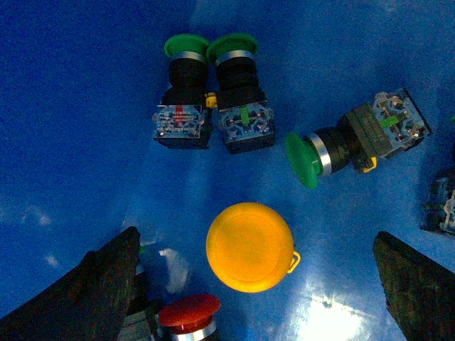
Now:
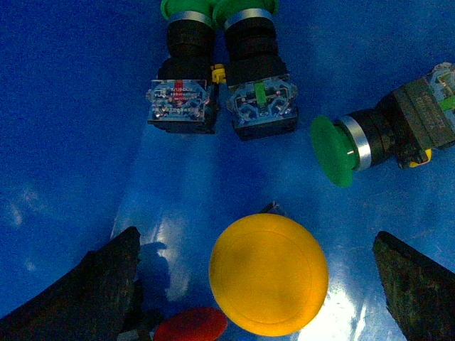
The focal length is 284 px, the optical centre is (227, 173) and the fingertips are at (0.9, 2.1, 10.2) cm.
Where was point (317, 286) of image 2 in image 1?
[285, 254]
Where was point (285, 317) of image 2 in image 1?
[263, 275]
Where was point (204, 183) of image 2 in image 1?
[199, 190]
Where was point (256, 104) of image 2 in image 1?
[241, 124]
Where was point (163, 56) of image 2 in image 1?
[165, 85]
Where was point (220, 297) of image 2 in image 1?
[214, 264]
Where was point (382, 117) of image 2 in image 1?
[338, 133]
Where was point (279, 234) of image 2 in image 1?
[256, 217]
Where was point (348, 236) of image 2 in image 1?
[319, 230]
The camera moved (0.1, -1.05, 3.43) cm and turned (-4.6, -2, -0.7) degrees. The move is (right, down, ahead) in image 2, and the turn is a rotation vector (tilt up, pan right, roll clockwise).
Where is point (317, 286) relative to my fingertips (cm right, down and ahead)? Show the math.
Match in image 1: (285, 254)
Lens distortion: small
With the camera's turn undone = (285, 254) rotated by (4.6, 2, 0.7) degrees = (293, 231)
Parallax in y = 231 - 286 = -55 px
Pixels from centre = 231 - 173 = 58 px
Depth = (focal length * move down - pixels from centre * move ahead) / parallax = (284 * (-1.05) - 58 * 3.43) / (-55) = (-298.2 - 198.94) / (-55) = -497.14 / (-55) = 9.0 cm
Right of the camera = (x - centre x) * depth / focal length = (317 - 227) * 9.0 / 284 = 2.9 cm
Down from the camera = (y - centre y) * depth / focal length = (286 - 173) * 9.0 / 284 = 3.6 cm
From the fingertips = (right, down, depth) - fingertips = (2.9, 3.6, 9.0) - (0.9, 2.1, 10.2) = (2.0, 1.5, -1.2) cm
Between the fingers? maybe
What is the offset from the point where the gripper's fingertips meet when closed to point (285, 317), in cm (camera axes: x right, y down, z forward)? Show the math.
Match in image 1: (263, 275)
Lens distortion: small
With the camera's turn undone = (263, 275) rotated by (4.6, 2, 0.7) degrees = (271, 251)
Parallax in y = 251 - 317 = -66 px
Pixels from centre = 251 - 173 = 78 px
Depth = (focal length * move down - pixels from centre * move ahead) / parallax = (284 * (-1.05) - 78 * 3.43) / (-66) = (-298.2 - 267.54) / (-66) = -565.74 / (-66) = 8.6 cm
Right of the camera = (x - centre x) * depth / focal length = (285 - 227) * 8.6 / 284 = 1.8 cm
Down from the camera = (y - centre y) * depth / focal length = (317 - 173) * 8.6 / 284 = 4.4 cm
From the fingertips = (right, down, depth) - fingertips = (1.8, 4.4, 8.6) - (0.9, 2.1, 10.2) = (0.9, 2.3, -1.6) cm
Between the fingers? maybe
